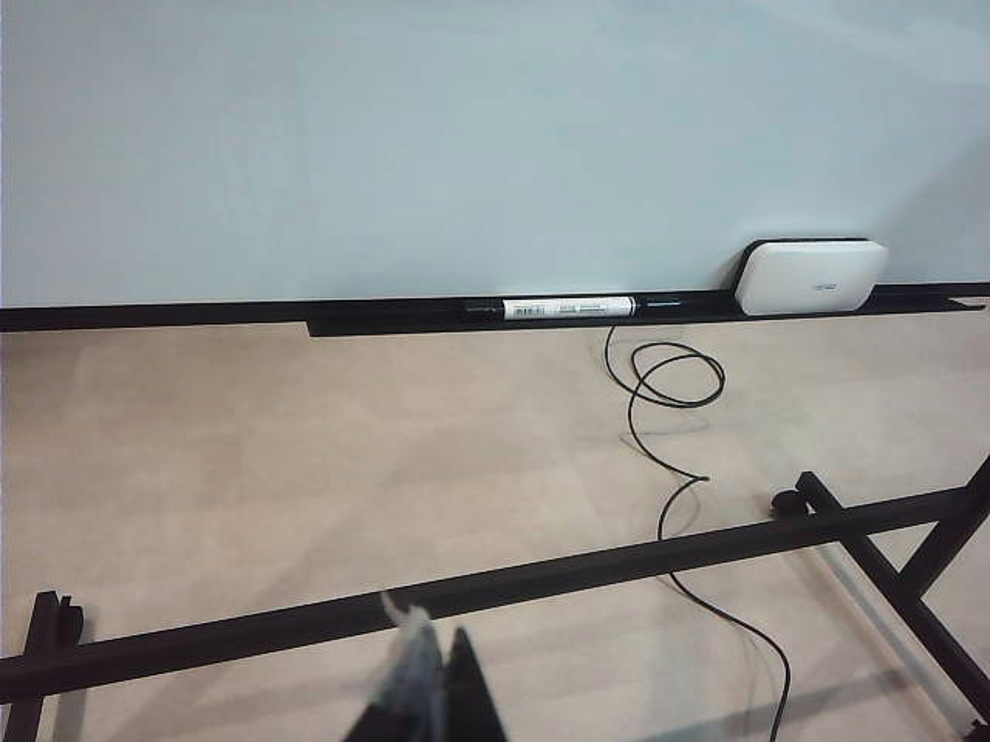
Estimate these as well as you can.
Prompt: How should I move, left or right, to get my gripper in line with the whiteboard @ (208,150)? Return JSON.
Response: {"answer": "left"}

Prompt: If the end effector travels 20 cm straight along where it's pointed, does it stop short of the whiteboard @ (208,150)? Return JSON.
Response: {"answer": true}

